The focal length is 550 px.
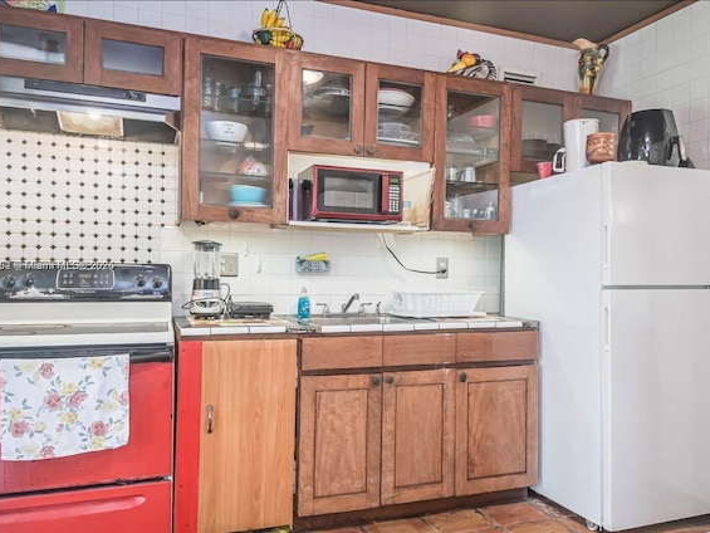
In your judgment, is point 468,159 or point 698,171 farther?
point 468,159

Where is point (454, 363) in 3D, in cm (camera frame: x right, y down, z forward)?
(46, 45, 256)

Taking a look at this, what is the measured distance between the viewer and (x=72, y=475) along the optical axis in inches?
76.0

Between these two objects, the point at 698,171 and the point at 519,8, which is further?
the point at 519,8

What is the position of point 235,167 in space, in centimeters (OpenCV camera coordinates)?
(-54, -45, 252)

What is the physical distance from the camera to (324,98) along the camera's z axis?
263cm

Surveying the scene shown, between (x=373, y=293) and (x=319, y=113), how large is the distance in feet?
3.29

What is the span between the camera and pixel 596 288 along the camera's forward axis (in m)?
2.39

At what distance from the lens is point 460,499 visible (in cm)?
264

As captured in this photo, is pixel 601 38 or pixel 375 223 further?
pixel 601 38

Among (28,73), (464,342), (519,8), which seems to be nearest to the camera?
(28,73)

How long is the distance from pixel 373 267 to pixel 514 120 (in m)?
1.08

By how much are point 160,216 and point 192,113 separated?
563 mm

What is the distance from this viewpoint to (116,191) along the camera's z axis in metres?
2.61

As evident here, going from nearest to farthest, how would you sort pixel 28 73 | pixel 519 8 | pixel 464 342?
1. pixel 28 73
2. pixel 464 342
3. pixel 519 8

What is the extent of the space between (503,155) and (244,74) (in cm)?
137

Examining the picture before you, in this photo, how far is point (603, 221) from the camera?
2352mm

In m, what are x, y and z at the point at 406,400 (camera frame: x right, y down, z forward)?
(0.23, 0.59, 2.46)

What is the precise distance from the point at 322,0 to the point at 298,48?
0.52 metres

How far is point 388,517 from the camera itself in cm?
251

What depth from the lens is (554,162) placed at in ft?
9.22

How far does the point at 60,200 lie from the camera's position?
2.53 metres

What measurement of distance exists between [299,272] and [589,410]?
59.9 inches
